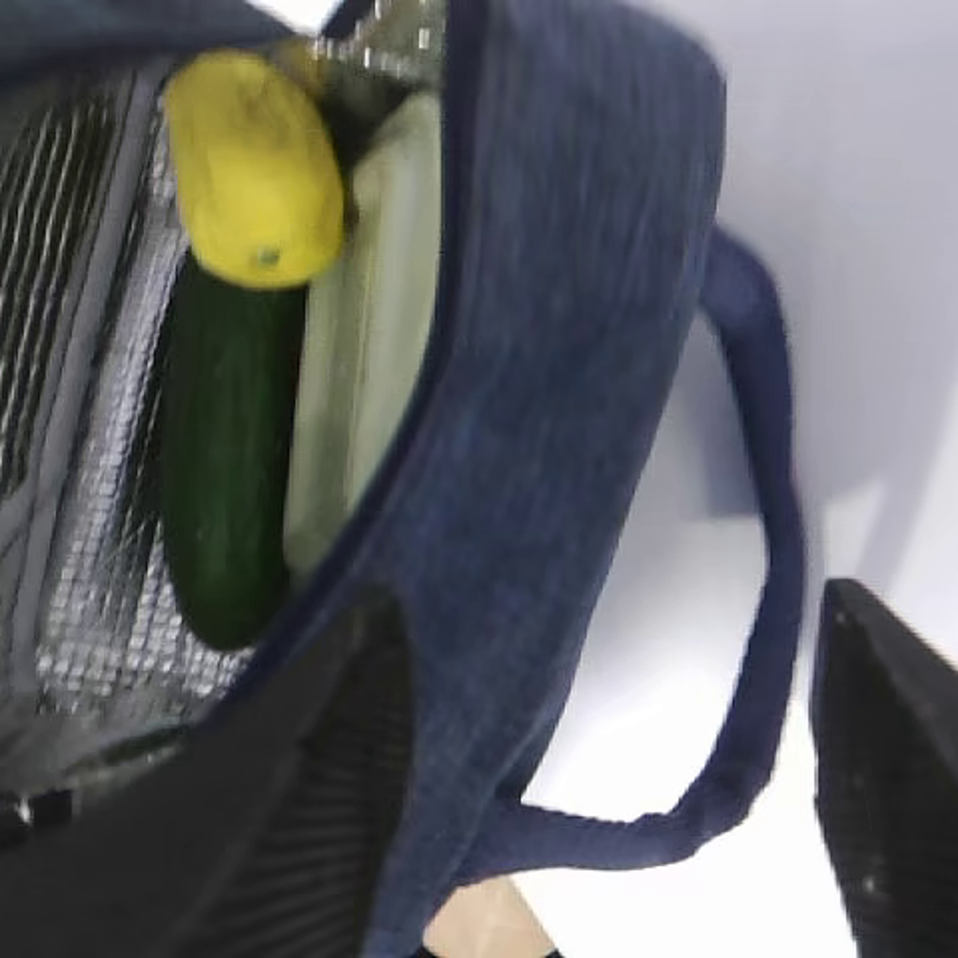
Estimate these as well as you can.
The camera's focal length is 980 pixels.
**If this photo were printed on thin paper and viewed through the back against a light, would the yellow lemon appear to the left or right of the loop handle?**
Right

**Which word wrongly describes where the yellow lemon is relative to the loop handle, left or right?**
Right

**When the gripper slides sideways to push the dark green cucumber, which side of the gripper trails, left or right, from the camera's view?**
Right

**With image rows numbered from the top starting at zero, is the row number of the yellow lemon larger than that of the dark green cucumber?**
No

